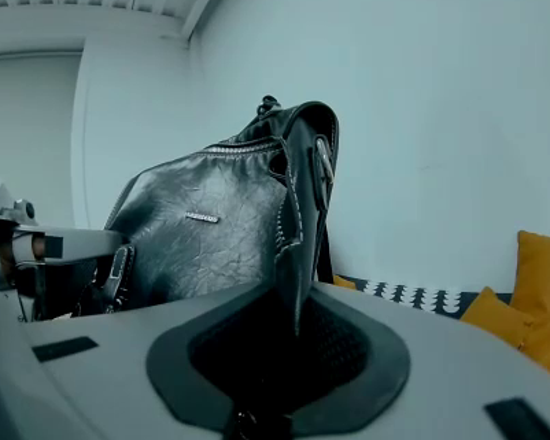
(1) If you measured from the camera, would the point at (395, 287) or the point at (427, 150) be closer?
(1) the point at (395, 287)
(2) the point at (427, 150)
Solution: 2
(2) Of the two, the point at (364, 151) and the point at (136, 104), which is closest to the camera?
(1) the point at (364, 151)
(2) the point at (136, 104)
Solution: 1
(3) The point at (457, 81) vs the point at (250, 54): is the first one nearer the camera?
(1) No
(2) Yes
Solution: 2
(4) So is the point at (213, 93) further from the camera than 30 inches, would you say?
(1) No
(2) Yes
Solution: 2
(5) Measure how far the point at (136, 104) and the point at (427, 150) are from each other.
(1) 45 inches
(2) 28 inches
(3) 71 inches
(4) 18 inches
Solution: 3
